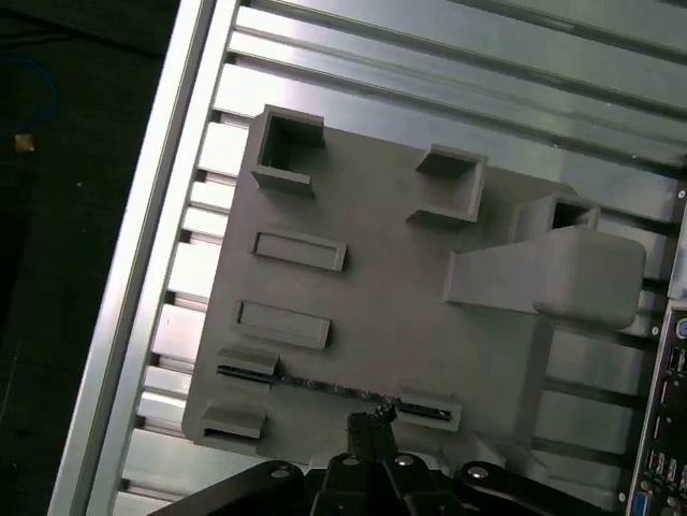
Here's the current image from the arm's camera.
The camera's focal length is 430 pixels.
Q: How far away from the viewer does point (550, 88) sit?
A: ~28.3 cm
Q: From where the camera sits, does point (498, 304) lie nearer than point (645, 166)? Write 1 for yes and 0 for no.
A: 1
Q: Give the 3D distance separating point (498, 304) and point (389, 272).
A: ~9.5 cm
